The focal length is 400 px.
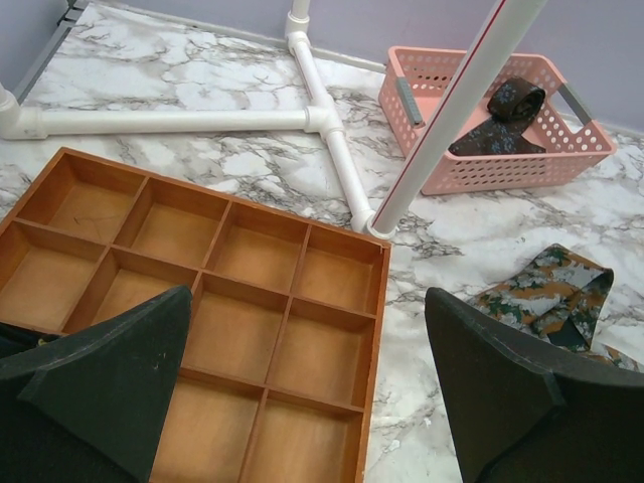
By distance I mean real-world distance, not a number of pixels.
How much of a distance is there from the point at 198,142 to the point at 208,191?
12.3 cm

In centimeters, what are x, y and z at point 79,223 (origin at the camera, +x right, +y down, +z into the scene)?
(-24.6, -2.3, 39.3)

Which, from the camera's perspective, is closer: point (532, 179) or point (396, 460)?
point (396, 460)

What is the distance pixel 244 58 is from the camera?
58.5 cm

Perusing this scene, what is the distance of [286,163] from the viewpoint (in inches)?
19.77

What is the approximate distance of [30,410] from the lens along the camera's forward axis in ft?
0.224

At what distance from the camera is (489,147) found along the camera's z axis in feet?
1.862

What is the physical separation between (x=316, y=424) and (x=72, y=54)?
1.790ft

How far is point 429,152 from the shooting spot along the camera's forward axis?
1.039 feet

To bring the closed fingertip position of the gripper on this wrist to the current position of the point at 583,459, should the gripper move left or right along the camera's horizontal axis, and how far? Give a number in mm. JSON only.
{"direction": "right", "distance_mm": 48}

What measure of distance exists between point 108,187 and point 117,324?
36.4cm

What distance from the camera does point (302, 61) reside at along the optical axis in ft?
1.897

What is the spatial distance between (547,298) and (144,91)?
21.53 inches

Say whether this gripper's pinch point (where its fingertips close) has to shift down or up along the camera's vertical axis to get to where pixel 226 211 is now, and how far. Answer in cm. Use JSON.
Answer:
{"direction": "up", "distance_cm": 5.3}

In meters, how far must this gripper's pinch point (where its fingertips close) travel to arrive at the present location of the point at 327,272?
0.284

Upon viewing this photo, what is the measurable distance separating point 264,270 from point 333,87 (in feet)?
1.100

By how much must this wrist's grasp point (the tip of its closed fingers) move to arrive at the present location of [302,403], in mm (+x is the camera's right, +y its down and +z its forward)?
(-13, 117, 192)

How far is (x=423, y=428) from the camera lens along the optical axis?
0.378 m

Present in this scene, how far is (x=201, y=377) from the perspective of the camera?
33.2cm

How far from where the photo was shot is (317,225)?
40.7cm

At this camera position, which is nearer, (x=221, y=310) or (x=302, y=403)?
(x=302, y=403)

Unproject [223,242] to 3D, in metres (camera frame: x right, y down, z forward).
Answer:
(-0.106, -0.005, 0.412)

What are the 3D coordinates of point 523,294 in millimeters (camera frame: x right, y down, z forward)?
(217, 52, 429)

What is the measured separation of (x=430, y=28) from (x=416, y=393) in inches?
21.32

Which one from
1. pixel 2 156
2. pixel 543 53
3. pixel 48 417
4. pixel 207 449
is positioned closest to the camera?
pixel 48 417

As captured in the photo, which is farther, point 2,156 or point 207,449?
point 2,156

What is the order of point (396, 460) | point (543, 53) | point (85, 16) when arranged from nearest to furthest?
point (396, 460)
point (85, 16)
point (543, 53)
